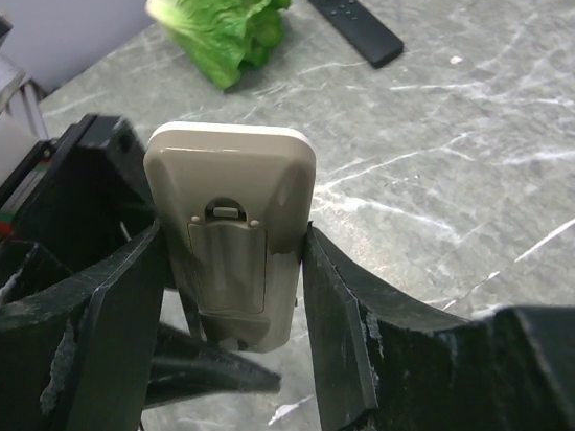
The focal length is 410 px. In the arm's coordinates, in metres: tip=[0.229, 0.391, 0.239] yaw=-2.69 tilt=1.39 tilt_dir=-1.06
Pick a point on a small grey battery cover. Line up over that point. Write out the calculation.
Small grey battery cover: at (232, 186)
Spot straight below the gripper: (233, 235)
Gap right in the image ≈ 0.013 m
Gap up in the image ≈ 0.000 m
Image right, in the arm's axes = (cos(yaw), sin(yaw)) = (cos(-2.69), sin(-2.69)) = (-0.900, -0.436)
Image up, in the arm's axes = (-sin(yaw), cos(yaw)) = (0.436, -0.900)
Move = gap right × image right + gap up × image up = 0.013 × (-0.900, -0.436) + 0.000 × (0.436, -0.900) = (-0.012, -0.006) m
Goal = tip + move = (0.229, 0.391) + (-0.012, -0.006) = (0.217, 0.385) m
Length of the move = √((-0.012)² + (-0.006)²) = 0.013 m
Lined up before the move (within 0.02 m)? 0.013 < 0.02, so yes
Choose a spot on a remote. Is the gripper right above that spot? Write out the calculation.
Remote: at (376, 43)
Spot straight below the gripper: (233, 235)
Gap right in the image ≈ 0.077 m
Gap up in the image ≈ 0.284 m
Image right, in the arm's axes = (cos(yaw), sin(yaw)) = (cos(-2.69), sin(-2.69)) = (-0.900, -0.436)
Image up, in the arm's axes = (-sin(yaw), cos(yaw)) = (0.436, -0.900)
Move = gap right × image right + gap up × image up = 0.077 × (-0.900, -0.436) + 0.284 × (0.436, -0.900) = (0.055, -0.289) m
Goal = tip + move = (0.229, 0.391) + (0.055, -0.289) = (0.284, 0.102) m
Length of the move = √(0.055² + (-0.289)²) = 0.294 m
Lined up (within 0.02 m)? 0.294 ≥ 0.02, so no
